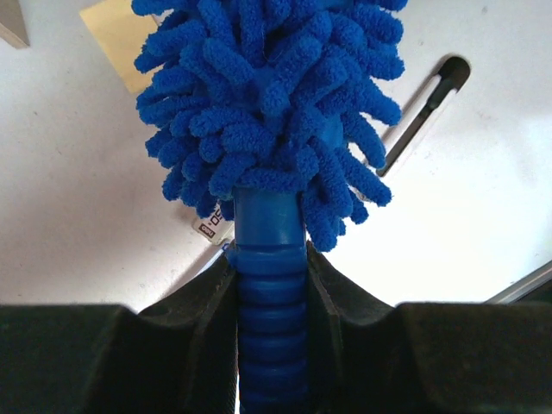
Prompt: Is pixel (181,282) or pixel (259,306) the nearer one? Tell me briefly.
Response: Going with pixel (259,306).

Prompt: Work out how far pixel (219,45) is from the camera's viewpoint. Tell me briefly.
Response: 3.8 inches.

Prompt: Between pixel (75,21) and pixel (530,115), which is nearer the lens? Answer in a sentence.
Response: The nearer one is pixel (75,21).

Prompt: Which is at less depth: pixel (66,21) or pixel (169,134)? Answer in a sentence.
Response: The nearer one is pixel (169,134).

